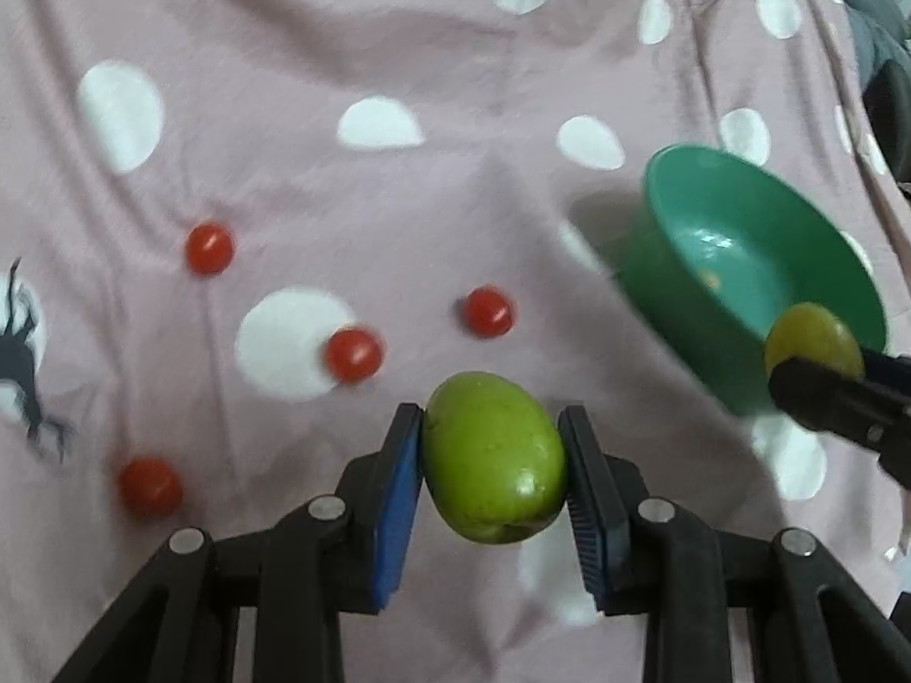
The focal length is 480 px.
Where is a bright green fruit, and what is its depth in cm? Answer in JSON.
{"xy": [494, 455], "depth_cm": 9.4}
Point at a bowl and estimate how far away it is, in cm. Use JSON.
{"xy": [723, 248], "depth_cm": 36.9}
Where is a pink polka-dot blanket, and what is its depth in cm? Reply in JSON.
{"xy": [360, 30], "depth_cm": 29.5}
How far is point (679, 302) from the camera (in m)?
0.237
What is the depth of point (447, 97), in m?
0.371
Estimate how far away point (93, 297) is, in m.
0.185
